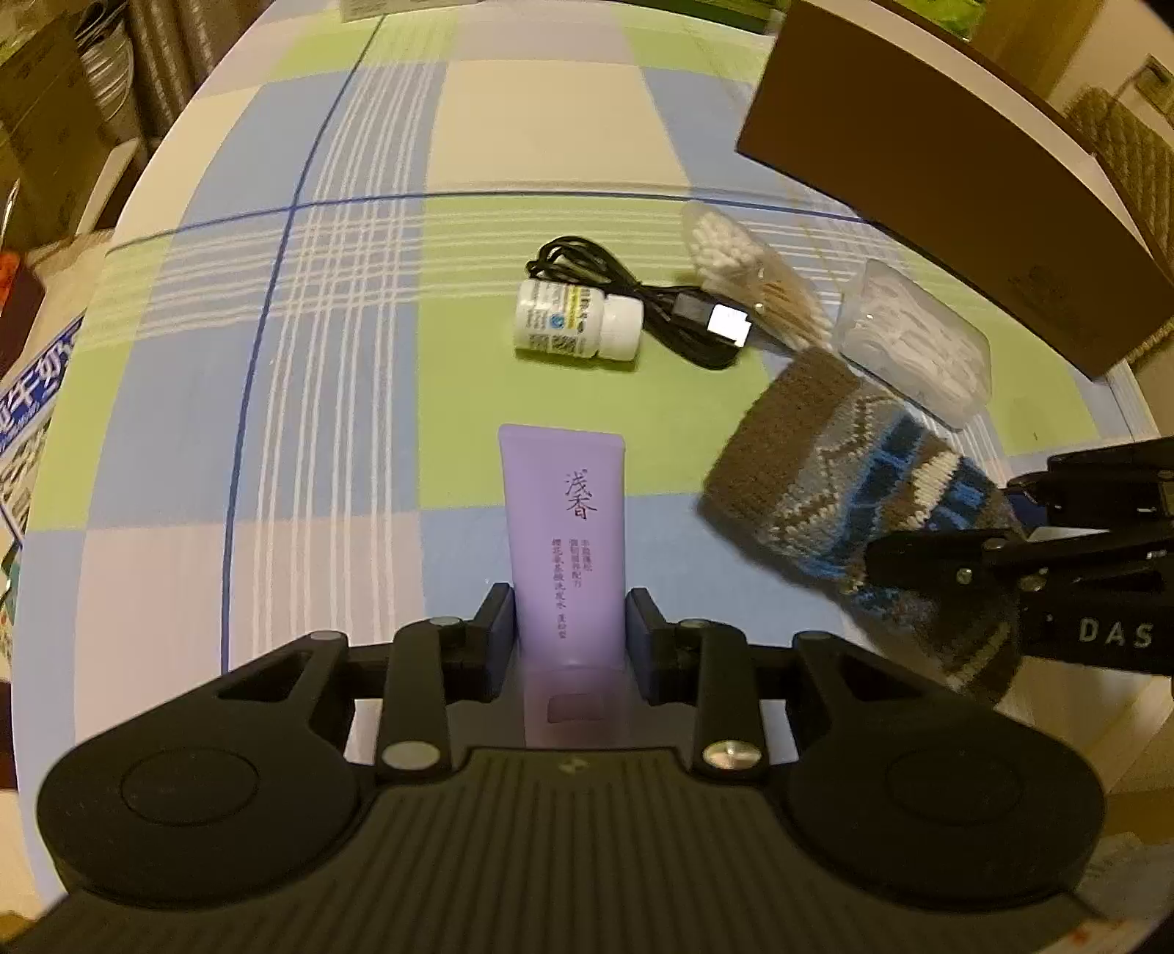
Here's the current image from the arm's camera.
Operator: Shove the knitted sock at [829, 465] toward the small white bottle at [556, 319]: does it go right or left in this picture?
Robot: left
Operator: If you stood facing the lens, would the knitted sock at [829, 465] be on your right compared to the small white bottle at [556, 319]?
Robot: no
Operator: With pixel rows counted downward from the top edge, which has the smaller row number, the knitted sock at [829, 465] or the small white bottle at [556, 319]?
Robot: the small white bottle
